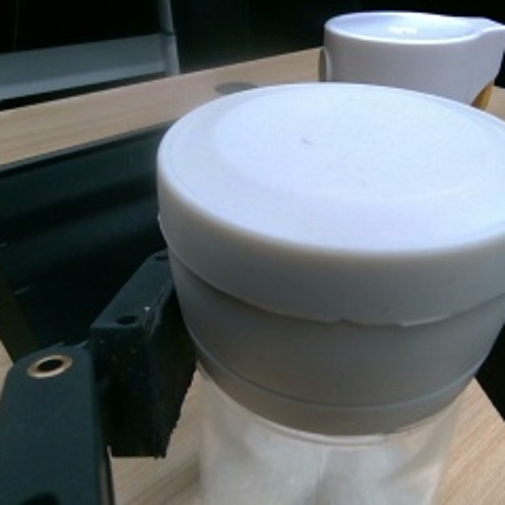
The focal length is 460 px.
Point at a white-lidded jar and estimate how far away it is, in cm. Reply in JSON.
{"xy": [354, 194], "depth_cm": 4.7}
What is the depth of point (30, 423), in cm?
5.2
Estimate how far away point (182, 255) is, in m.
0.05
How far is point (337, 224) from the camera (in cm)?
4.4
